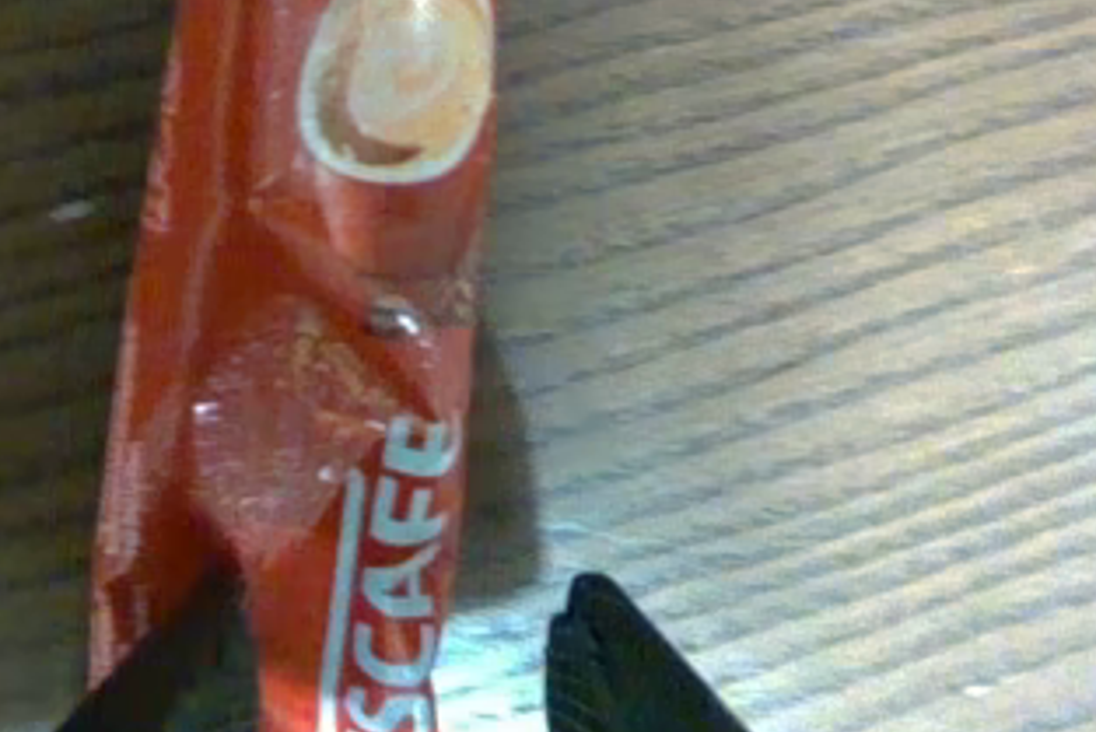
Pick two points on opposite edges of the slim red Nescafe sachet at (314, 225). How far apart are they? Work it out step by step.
Actual size ~ 2.4 cm
Endpoints: (146, 214), (477, 236)
Size in pixels = sqrt((477 - 146)**2 + (236 - 214)**2) = 332 px
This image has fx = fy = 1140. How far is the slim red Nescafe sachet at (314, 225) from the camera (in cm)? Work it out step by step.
Distance = focal length * actual size / size in pixels = 1140 * 2.4 / 332 = 8.2 cm
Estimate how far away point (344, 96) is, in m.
0.079
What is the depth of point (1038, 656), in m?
0.121
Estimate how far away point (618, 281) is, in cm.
10.2
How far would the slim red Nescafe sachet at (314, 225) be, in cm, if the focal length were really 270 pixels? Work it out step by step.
Distance = focal length * actual size / size in pixels = 270 * 2.4 / 332 = 2.0 cm
